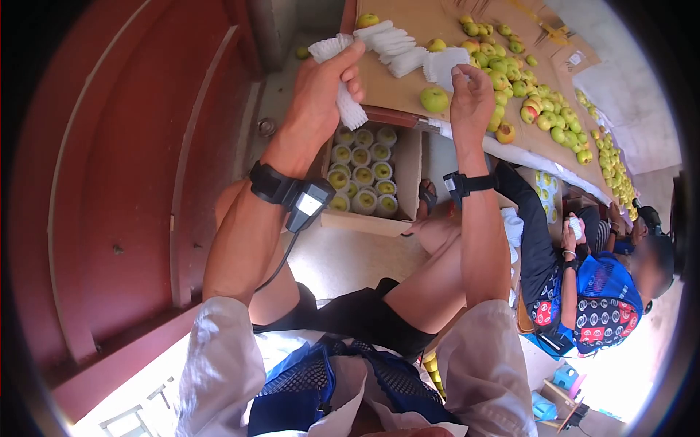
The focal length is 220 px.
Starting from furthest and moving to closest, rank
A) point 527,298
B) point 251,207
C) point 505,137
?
point 527,298
point 505,137
point 251,207

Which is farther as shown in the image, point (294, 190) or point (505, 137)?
point (505, 137)

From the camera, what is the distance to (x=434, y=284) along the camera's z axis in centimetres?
39.8

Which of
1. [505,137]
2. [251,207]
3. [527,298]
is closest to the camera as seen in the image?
[251,207]

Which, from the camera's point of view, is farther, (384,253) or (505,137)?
(384,253)

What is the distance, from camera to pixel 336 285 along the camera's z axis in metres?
0.801

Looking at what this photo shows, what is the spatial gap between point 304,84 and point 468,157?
24.2cm

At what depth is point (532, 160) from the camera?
48.4 centimetres

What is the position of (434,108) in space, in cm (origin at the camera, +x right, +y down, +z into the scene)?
(18.8, -25.5, 40.9)

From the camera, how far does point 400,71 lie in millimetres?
411

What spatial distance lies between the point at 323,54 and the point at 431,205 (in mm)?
710

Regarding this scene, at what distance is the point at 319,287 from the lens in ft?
2.588

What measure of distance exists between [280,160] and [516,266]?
2.769 feet

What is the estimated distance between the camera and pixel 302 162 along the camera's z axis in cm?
23.9

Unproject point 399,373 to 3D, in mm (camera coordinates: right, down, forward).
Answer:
(76, 217, 270)

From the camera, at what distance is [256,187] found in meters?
0.228

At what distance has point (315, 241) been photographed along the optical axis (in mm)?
804

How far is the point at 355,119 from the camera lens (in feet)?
0.869

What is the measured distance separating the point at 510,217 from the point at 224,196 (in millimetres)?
860

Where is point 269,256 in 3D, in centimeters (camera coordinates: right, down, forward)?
(-10.2, 3.9, 27.8)

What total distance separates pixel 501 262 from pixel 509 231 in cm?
53.1

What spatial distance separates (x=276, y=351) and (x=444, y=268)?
1.219 ft
